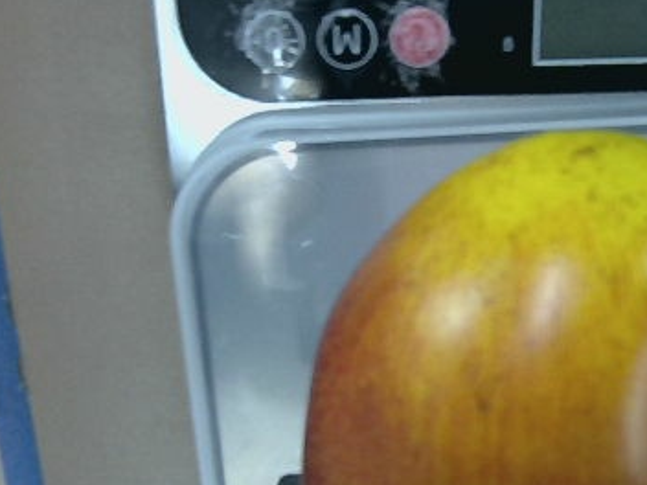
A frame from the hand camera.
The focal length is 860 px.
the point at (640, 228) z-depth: 111 millimetres
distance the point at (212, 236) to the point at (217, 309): 19 millimetres
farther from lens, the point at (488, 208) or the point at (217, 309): The point at (217, 309)
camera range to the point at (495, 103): 199 millimetres
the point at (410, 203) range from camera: 199 millimetres
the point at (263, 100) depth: 202 millimetres
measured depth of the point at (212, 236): 207 millimetres
